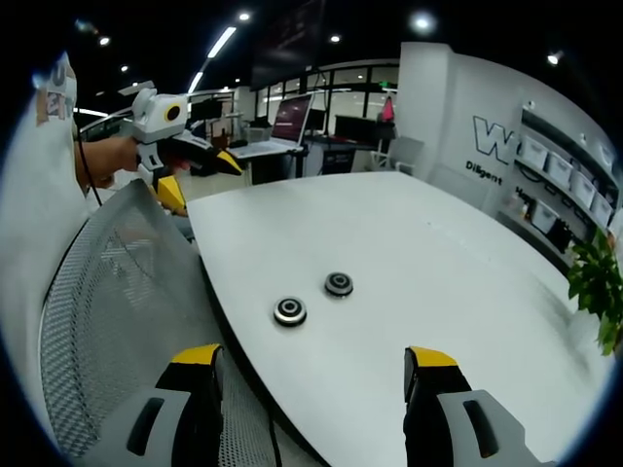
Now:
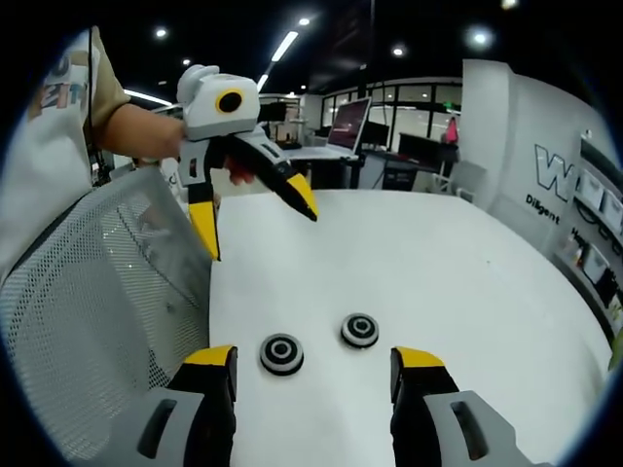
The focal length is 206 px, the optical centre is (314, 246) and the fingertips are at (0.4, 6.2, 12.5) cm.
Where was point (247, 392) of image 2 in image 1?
[268, 348]
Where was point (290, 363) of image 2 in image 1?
[298, 315]
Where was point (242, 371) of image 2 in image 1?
[262, 331]
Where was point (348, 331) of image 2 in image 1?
[331, 284]
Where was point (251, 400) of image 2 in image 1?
[273, 354]
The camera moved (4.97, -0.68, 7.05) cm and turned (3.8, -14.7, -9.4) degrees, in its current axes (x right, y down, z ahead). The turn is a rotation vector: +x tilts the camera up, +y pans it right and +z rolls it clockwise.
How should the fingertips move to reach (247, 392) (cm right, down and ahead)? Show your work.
Match in image 1: (268, 348)
Lens distortion: too large to triangulate
Depth ≈ 14.8 cm
Right of the camera ≈ -6.1 cm
Down from the camera ≈ 13.5 cm
From the fingertips = (right, down, depth) - fingertips = (-6.1, 13.5, 14.8) - (0.4, 6.2, 12.5) = (-6.5, 7.3, 2.3) cm
Between the fingers? no
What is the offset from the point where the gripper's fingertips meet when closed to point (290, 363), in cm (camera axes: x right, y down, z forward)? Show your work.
Match in image 1: (298, 315)
Lens distortion: noticeable, but triangulation still works here
Corrected for the turn = (298, 315) rotated by (-3.8, 14.7, 9.4) degrees = (339, 332)
Shift in x = 339 - 290 = 49 px
Pixels from centre = 339 - 314 = 25 px
Depth = (focal length × move right - pixels from centre × move ahead) / shift = (206 × 4.97 - 25 × 7.05) / 49 = (1023.82 - 176.25) / 49 = 847.57 / 49 = 17.3 cm
Right of the camera ≈ -2.2 cm
Down from the camera ≈ 11.2 cm
From the fingertips = (right, down, depth) - fingertips = (-2.2, 11.2, 17.3) - (0.4, 6.2, 12.5) = (-2.6, 5.0, 4.8) cm
Between the fingers? no
